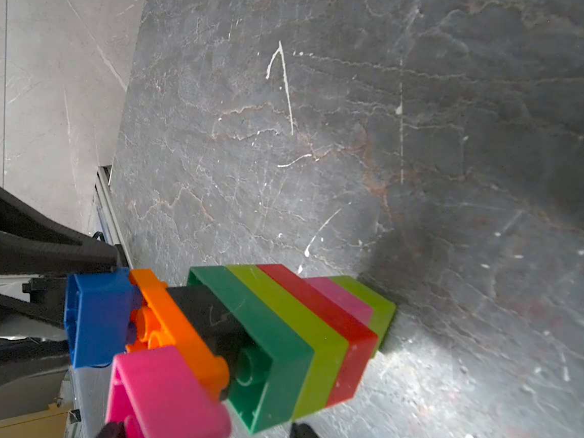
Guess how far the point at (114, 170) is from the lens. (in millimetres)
567
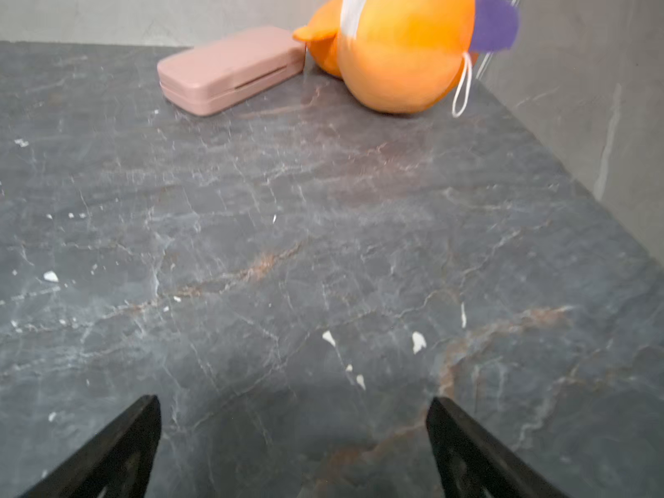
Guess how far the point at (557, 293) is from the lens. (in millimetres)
194
